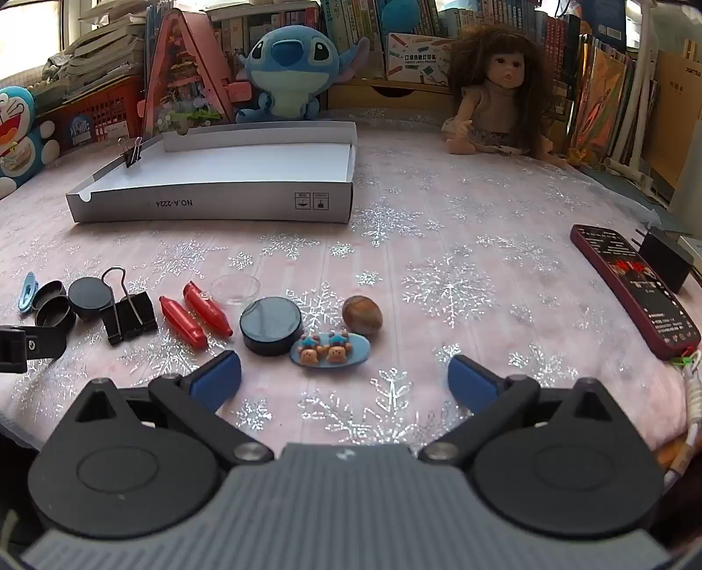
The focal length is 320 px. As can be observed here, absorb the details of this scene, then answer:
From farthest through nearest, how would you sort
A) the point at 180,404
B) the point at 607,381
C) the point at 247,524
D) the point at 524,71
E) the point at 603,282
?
the point at 524,71 > the point at 603,282 > the point at 607,381 > the point at 180,404 > the point at 247,524

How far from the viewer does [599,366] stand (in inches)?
5.91

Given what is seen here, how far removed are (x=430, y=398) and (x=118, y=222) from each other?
30.9cm

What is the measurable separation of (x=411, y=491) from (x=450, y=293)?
168 mm

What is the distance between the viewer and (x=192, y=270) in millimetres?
210

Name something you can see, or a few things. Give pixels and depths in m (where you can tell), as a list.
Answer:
- black charger (667, 259)
- dark red phone (636, 290)
- brown nut (362, 315): 0.168 m
- clear cup (235, 287)
- doll (500, 88): 0.419 m
- pink toy house (184, 79): 0.423 m

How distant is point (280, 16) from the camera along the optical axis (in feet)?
1.511

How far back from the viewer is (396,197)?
11.99 inches

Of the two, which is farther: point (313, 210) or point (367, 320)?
point (313, 210)

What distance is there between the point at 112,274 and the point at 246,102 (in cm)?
40.4

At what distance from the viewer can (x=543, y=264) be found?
0.229 meters

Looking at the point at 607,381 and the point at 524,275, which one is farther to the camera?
the point at 524,275

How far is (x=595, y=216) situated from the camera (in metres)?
0.313

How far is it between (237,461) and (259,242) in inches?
7.90

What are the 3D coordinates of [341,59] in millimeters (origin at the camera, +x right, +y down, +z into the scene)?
(-9, -371, 462)

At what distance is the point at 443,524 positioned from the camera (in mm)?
37

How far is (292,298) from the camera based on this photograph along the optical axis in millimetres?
195

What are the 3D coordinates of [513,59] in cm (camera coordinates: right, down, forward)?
(25.9, -34.3, 37.7)
